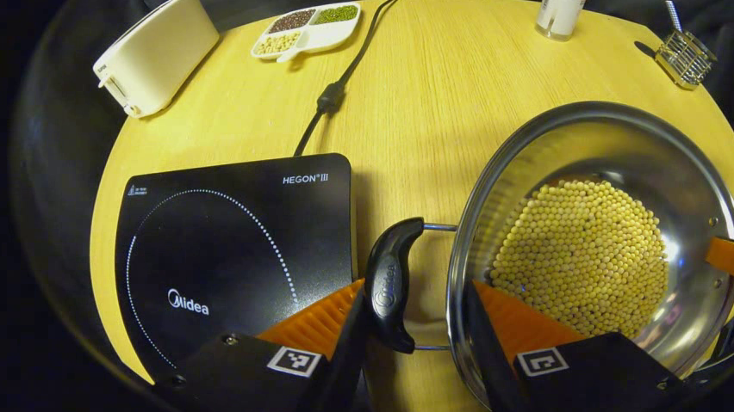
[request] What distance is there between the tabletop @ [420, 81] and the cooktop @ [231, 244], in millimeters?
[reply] 252 millimeters.
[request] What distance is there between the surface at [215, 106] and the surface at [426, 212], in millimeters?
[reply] 314 millimeters.
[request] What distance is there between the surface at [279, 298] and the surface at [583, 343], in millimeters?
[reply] 157 millimeters.
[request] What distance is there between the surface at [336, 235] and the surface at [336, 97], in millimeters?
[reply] 171 millimeters.
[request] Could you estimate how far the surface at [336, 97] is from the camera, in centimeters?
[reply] 25.9 centimeters.
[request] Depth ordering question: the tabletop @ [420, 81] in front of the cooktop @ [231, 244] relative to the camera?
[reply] Nope.
